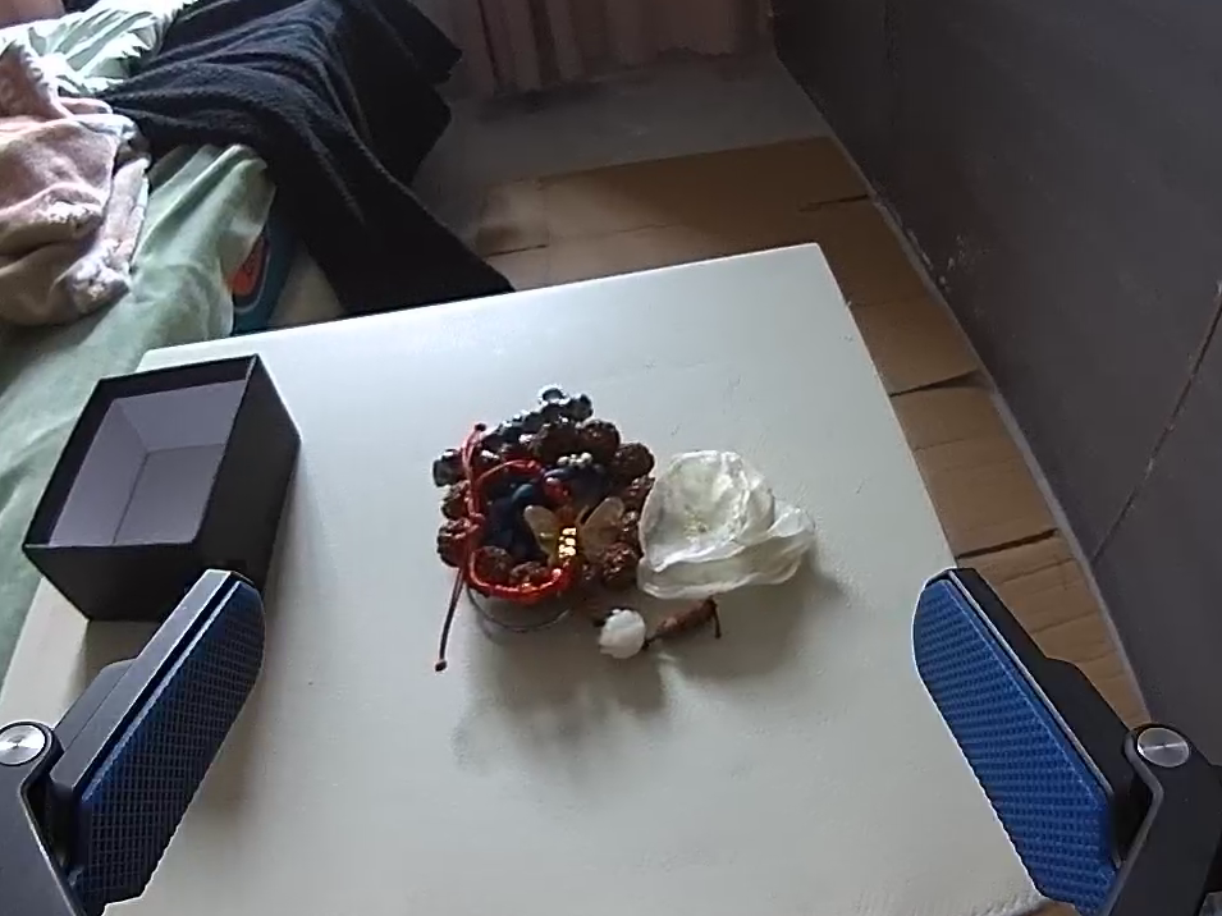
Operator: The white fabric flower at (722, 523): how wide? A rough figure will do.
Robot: 7 centimeters or so.
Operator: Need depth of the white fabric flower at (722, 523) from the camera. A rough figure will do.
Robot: I'd estimate 30 centimeters.
